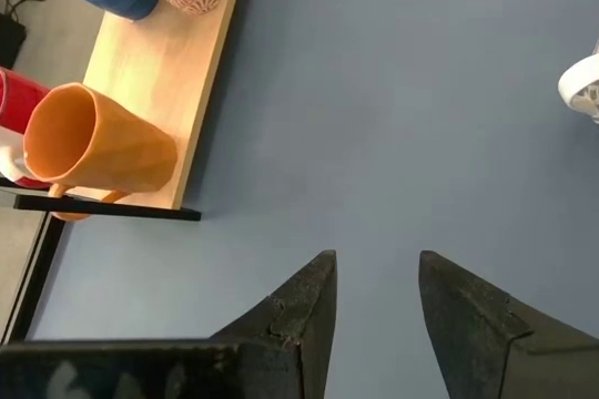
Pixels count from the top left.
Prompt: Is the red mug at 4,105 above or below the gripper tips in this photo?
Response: above

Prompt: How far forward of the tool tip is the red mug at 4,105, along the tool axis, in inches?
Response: 9.4 inches

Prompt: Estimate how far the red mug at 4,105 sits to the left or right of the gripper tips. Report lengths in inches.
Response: 12.7 inches to the left

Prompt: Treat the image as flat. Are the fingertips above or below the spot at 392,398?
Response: above

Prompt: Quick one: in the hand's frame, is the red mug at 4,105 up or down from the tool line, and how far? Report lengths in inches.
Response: 1.1 inches up

